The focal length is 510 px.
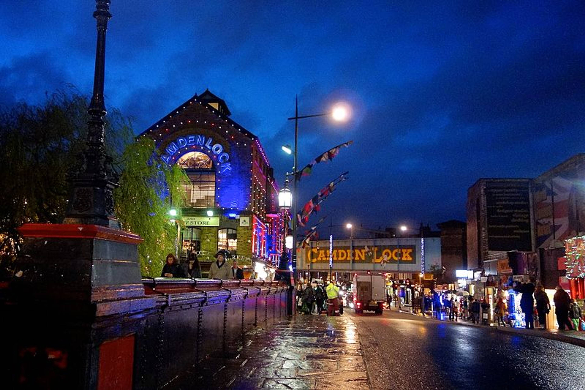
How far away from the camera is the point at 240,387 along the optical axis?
20.3 feet

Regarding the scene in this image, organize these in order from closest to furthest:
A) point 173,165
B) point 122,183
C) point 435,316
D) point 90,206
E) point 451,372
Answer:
point 90,206 < point 451,372 < point 122,183 < point 173,165 < point 435,316

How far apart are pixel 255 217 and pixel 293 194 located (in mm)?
18031

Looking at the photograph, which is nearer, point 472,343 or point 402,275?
point 472,343

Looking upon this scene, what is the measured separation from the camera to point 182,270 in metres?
12.2

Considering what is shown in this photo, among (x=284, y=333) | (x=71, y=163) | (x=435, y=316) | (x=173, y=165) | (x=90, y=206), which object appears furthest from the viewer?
(x=435, y=316)

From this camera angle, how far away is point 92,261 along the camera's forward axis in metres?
4.20

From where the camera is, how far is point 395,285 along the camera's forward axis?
65.2 meters

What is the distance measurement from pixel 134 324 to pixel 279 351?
4831mm

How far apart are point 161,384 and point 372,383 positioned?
274 cm

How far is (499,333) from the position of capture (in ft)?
55.5

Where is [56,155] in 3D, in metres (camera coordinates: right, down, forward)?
(-7.05, -1.18, 15.35)

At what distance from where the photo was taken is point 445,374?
791 cm

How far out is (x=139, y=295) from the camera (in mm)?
4895

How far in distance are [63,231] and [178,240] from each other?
2545cm

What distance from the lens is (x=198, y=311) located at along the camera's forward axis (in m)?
7.38

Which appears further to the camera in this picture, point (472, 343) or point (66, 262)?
point (472, 343)

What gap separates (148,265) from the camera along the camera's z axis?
1831 cm

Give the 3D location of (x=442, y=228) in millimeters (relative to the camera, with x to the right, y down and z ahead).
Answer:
(15837, 3524, 54094)

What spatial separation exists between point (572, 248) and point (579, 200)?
130 inches

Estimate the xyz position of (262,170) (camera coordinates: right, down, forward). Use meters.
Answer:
(-2.99, -2.46, 50.75)

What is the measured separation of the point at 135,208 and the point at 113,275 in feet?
46.9
